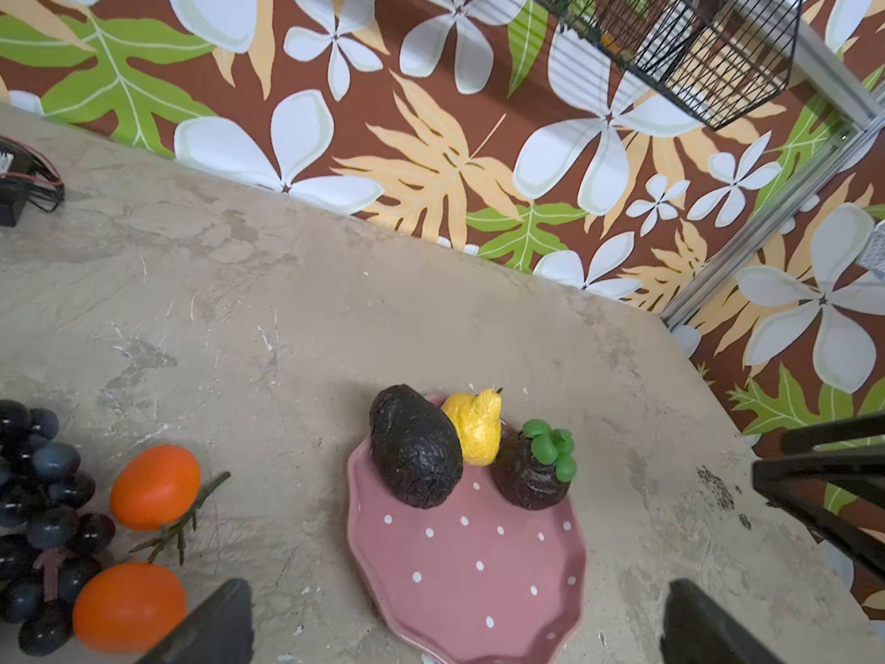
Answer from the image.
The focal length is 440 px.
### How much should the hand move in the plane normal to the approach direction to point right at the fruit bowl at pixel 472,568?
Right: 0.5 inches and down: 6.9 inches

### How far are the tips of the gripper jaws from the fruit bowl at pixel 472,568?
Approx. 9.2 inches

